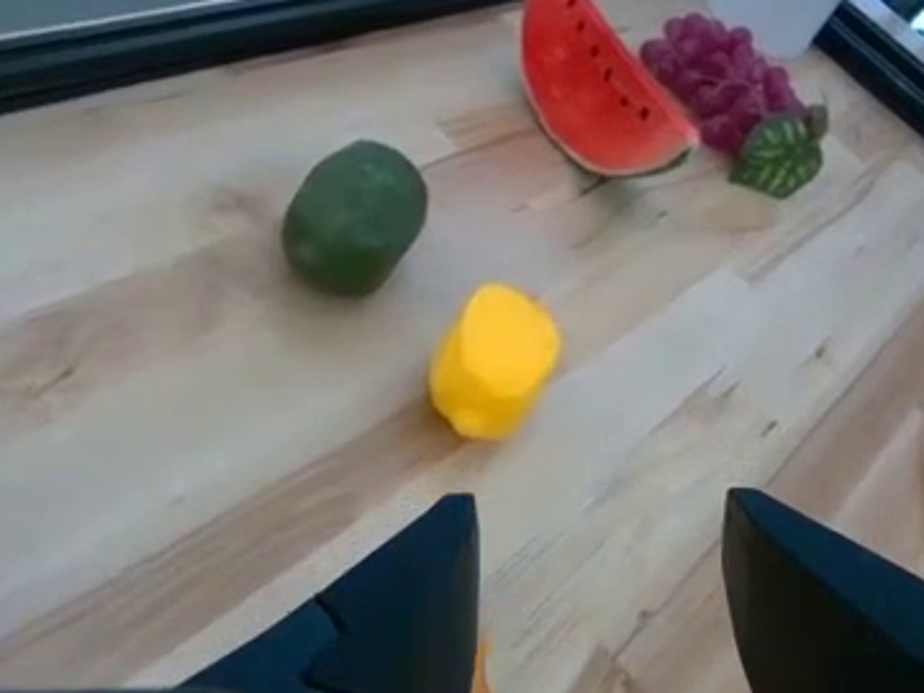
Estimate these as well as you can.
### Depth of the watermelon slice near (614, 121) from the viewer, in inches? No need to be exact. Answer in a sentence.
The watermelon slice near (614, 121) sits 17 inches from the camera.

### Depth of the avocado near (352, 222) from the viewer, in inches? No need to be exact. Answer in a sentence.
The avocado near (352, 222) sits 13 inches from the camera.

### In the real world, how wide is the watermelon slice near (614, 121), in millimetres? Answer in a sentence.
Side to side, the width of the watermelon slice near (614, 121) is about 63 millimetres.

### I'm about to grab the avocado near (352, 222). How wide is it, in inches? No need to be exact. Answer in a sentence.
In reality, the avocado near (352, 222) is 2 inches wide.

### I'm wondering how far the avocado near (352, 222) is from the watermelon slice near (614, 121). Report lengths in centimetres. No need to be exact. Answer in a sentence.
Measured in 3D, the distance from the watermelon slice near (614, 121) to the avocado near (352, 222) is 18 centimetres.

